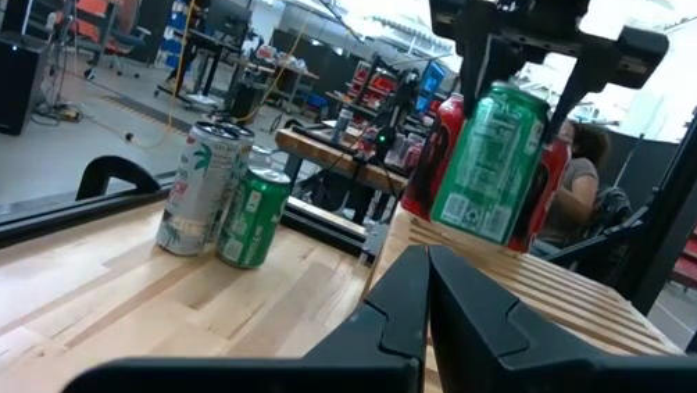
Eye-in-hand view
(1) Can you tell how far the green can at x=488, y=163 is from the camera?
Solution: 34 centimeters
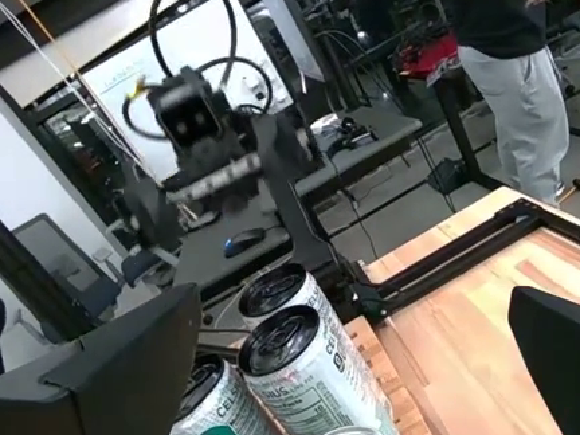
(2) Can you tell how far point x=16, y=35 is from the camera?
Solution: 322 centimeters
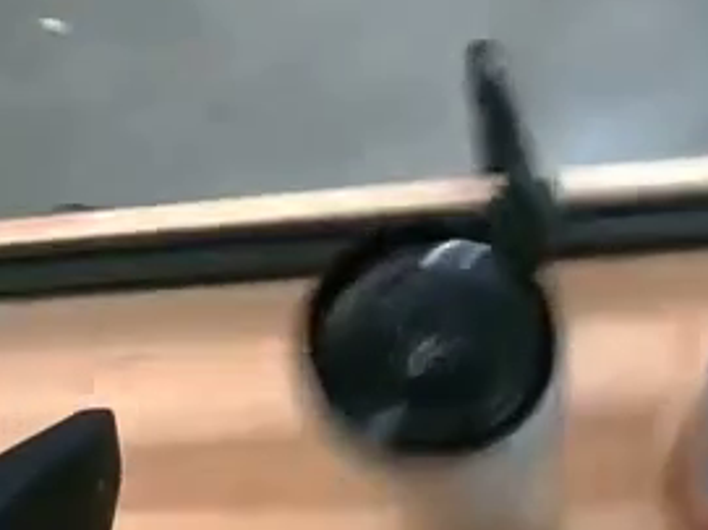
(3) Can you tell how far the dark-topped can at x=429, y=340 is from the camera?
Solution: 17 centimeters
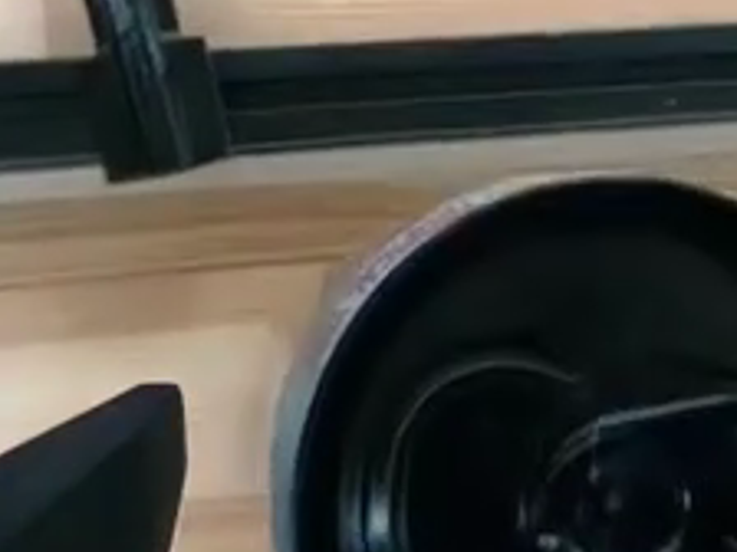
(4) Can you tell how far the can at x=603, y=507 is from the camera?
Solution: 9 centimeters
